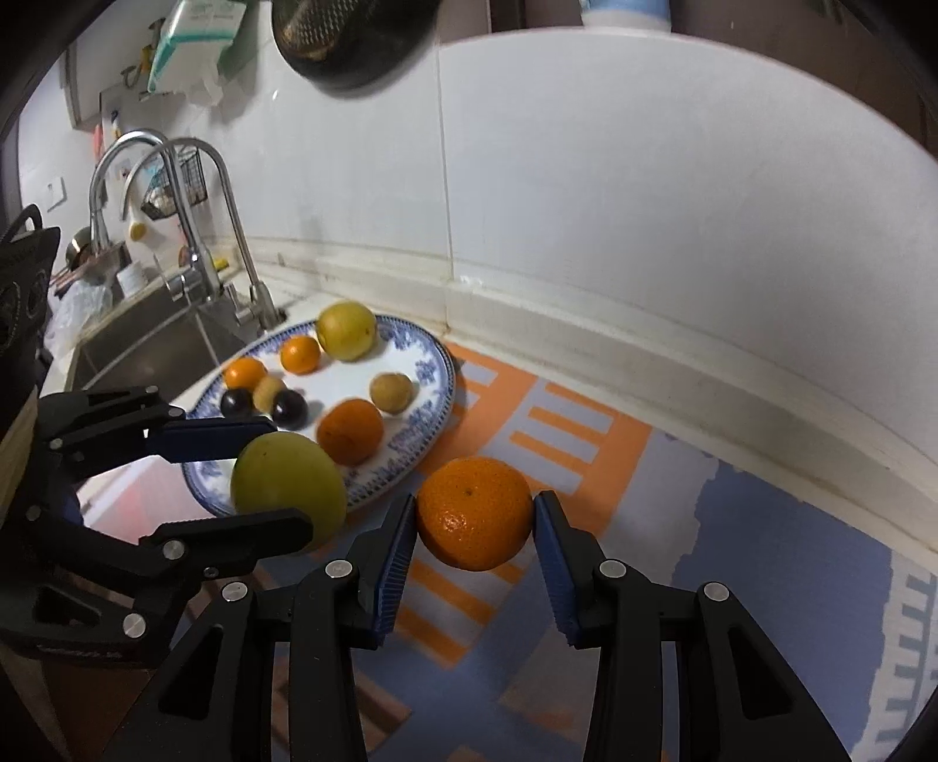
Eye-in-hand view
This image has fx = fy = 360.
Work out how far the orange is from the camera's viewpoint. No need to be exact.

approx. 10 centimetres

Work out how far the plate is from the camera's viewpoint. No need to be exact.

approx. 26 centimetres

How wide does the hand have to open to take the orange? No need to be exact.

approx. 4 centimetres

